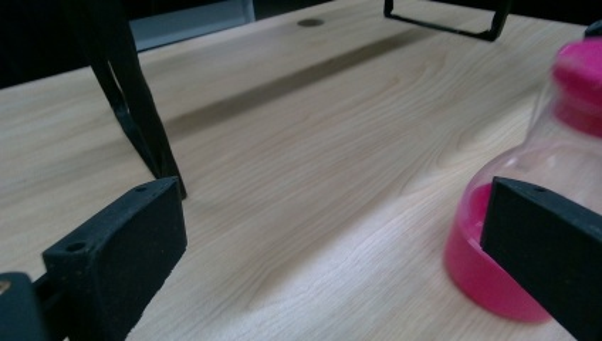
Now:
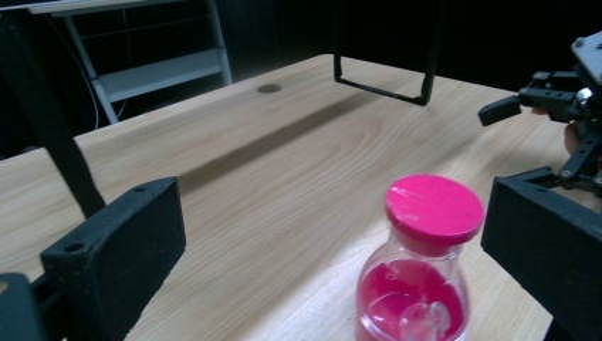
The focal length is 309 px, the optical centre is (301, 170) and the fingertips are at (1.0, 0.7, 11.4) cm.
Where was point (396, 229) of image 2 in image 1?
[583, 99]
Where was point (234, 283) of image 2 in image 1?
[292, 207]
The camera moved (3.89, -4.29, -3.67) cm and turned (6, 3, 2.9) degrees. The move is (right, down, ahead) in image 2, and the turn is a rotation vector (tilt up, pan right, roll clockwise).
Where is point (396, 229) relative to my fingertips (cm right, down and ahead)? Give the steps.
In image 1: (583, 99)
Lens distortion: small
With the camera's turn undone = (583, 99) rotated by (-6, -3, -2.9) degrees = (547, 122)
Shift in x = 547 − 396 = 151 px
Pixels from centre = 547 − 301 = 246 px
Depth = (focal length × move right − pixels from centre × move ahead) ÷ shift = (309 × 3.89 − 246 × (-3.67)) ÷ 151 = (1202.01 − (-902.82)) ÷ 151 = 2104.83 ÷ 151 = 13.9 cm
Right of the camera = (x − centre x) × depth ÷ focal length = (396 − 301) × 13.9 ÷ 309 = 4.3 cm
Down from the camera = (y − centre y) × depth ÷ focal length = (229 − 170) × 13.9 ÷ 309 = 2.7 cm
Offset = (right, down, depth) − fingertips = (4.3, 2.7, 13.9) − (1.0, 0.7, 11.4) = (3.3, 2.0, 2.5) cm
Between the fingers? no
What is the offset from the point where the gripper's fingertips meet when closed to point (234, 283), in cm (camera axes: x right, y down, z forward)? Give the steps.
In image 1: (292, 207)
Lens distortion: small
With the camera's turn undone = (292, 207) rotated by (-6, -3, -2.9) degrees = (278, 241)
Shift in x = 278 − 234 = 44 px
Pixels from centre = 278 − 301 = -23 px
Depth = (focal length × move right − pixels from centre × move ahead) ÷ shift = (309 × 3.89 − (-23) × (-3.67)) ÷ 44 = (1202.01 − 84.41) ÷ 44 = 1117.6 ÷ 44 = 25.4 cm
Right of the camera = (x − centre x) × depth ÷ focal length = (234 − 301) × 25.4 ÷ 309 = -5.5 cm
Down from the camera = (y − centre y) × depth ÷ focal length = (283 − 170) × 25.4 ÷ 309 = 9.3 cm
Offset = (right, down, depth) − fingertips = (-5.5, 9.3, 25.4) − (1.0, 0.7, 11.4) = (-6.5, 8.6, 14.0) cm
Between the fingers? no
